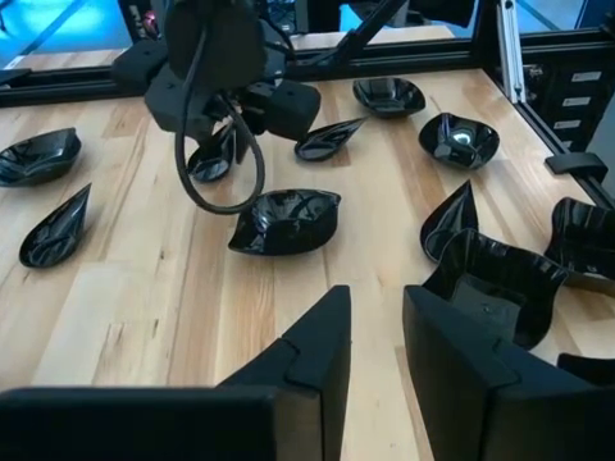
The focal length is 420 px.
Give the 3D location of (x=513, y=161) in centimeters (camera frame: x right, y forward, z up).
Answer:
(22.9, 44.5, 7.6)

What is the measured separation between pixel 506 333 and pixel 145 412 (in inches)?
12.36

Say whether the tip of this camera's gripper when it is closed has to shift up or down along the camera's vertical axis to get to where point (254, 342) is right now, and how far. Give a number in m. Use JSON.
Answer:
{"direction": "down", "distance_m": 0.064}

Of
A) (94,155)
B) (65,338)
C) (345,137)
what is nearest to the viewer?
(65,338)

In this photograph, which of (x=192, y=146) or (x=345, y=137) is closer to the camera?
(x=345, y=137)

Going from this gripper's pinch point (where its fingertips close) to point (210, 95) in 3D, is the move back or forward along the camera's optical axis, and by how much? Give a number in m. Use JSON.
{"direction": "forward", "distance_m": 0.196}

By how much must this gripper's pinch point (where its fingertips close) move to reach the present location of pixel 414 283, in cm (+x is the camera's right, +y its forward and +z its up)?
(7.1, 23.2, -2.4)

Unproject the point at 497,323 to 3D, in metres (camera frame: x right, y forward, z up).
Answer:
(0.145, 0.304, -0.071)

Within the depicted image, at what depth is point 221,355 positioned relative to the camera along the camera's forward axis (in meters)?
0.310

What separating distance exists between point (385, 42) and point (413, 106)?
230 millimetres

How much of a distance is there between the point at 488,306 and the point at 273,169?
0.885 feet

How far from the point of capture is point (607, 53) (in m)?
0.595

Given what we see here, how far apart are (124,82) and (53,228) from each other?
0.152 m

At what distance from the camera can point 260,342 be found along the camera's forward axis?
1.033 ft

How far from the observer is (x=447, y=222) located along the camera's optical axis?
0.363 m

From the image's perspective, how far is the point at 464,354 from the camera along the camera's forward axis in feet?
0.218

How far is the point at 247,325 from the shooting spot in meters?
0.326

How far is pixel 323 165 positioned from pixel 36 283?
29.4 cm

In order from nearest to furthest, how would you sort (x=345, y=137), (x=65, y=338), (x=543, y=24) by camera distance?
(x=65, y=338) → (x=345, y=137) → (x=543, y=24)

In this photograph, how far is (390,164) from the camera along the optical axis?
0.458m

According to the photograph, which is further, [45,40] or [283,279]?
[45,40]

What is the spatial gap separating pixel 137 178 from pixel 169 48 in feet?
0.788

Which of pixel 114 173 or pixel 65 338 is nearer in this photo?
pixel 65 338

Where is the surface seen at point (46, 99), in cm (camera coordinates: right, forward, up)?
(-37.1, 62.2, 18.8)

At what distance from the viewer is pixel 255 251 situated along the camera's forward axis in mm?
354

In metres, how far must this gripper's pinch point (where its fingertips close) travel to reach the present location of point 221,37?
0.222

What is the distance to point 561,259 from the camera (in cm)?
32.4
